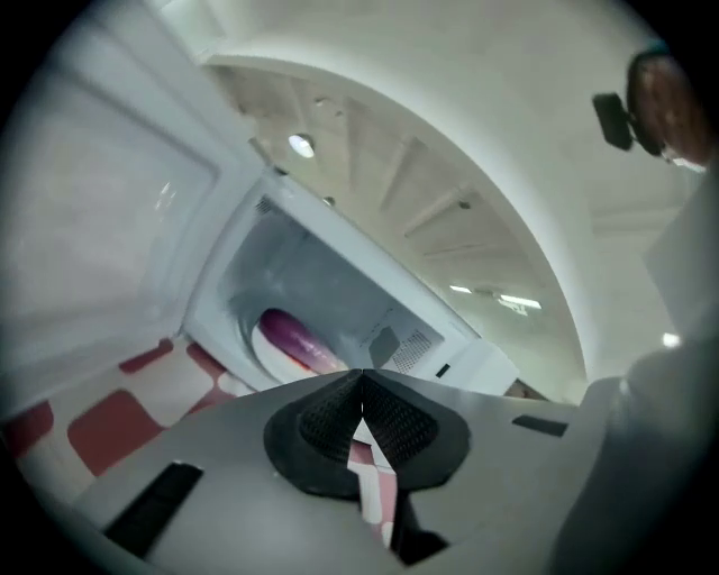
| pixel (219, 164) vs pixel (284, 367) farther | pixel (284, 367) |
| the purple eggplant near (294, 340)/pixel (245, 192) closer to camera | pixel (245, 192) |
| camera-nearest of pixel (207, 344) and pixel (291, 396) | pixel (291, 396) |
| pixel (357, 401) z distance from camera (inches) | 4 |
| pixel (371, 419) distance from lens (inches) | 4 |
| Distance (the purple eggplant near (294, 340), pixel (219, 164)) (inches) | 9 |
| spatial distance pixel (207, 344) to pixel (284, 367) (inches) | 4 |
